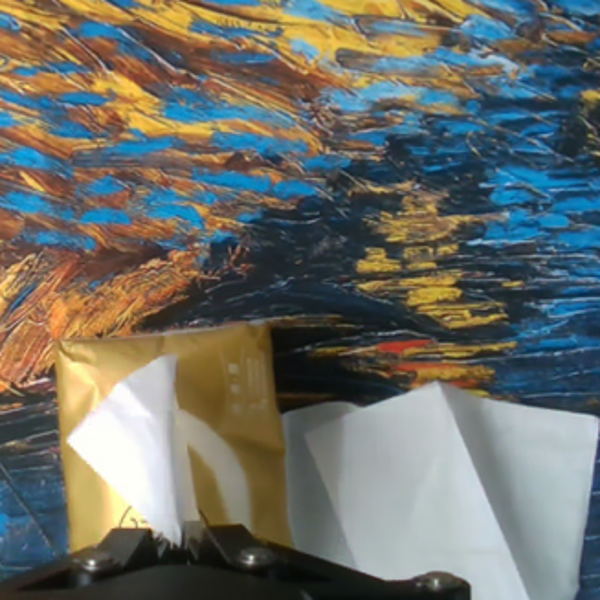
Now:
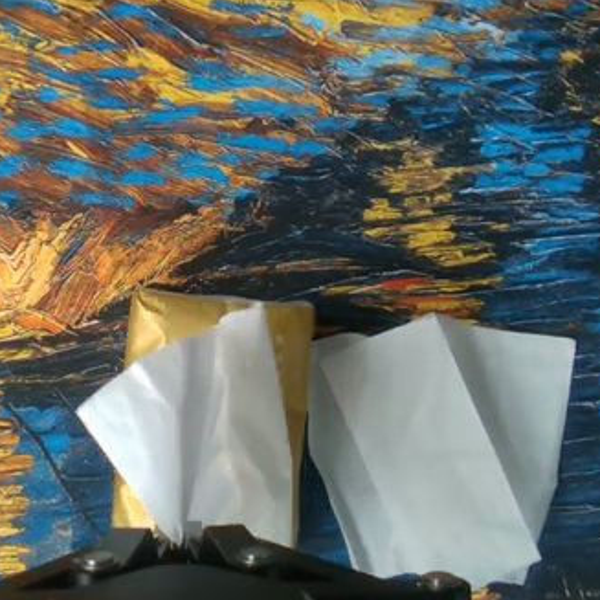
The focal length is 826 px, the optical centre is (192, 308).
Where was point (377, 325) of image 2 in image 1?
[371, 394]
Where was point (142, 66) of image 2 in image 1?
[110, 92]
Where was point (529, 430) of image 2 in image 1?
[546, 523]
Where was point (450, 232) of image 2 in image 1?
[455, 288]
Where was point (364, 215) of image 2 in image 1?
[357, 266]
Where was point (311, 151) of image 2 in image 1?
[298, 192]
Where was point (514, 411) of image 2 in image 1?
[530, 500]
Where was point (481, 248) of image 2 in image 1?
[491, 308]
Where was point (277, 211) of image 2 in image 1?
[259, 259]
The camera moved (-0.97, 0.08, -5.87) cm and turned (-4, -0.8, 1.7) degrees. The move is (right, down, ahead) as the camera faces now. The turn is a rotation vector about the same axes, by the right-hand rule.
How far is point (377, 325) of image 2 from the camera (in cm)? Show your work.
In image 1: (371, 394)
Lens distortion: small
With the camera's turn undone = (371, 394) rotated by (4, 0.8, -1.7) degrees = (384, 331)
Shift in x = 384 − 377 = 7 px, too small to triangulate
Depth ≈ 43.1 cm
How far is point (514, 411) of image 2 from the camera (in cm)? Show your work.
In image 1: (530, 500)
Lens distortion: small
With the camera's turn undone = (530, 500) rotated by (4, 0.8, -1.7) degrees = (544, 431)
Shift in x = 544 − 514 = 30 px
Pixels from centre = 544 − 192 = 352 px
Depth = (focal length × move right − pixels from centre × move ahead) ÷ shift = (826 × (-0.97) − 352 × (-5.87)) ÷ 30 = (-801.22 − (-2066.24)) ÷ 30 = 1265.02 ÷ 30 = 42.2 cm
